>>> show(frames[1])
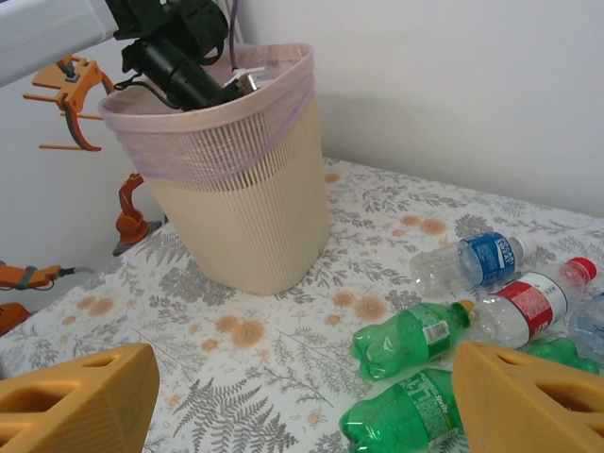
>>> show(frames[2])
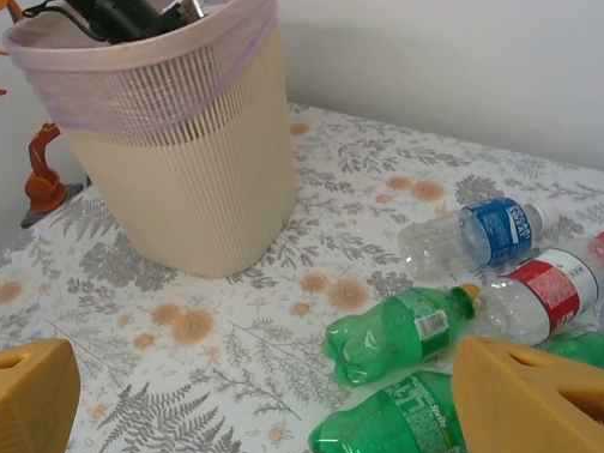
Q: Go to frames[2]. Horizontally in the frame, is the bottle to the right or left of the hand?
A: right
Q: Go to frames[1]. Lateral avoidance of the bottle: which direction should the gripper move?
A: left
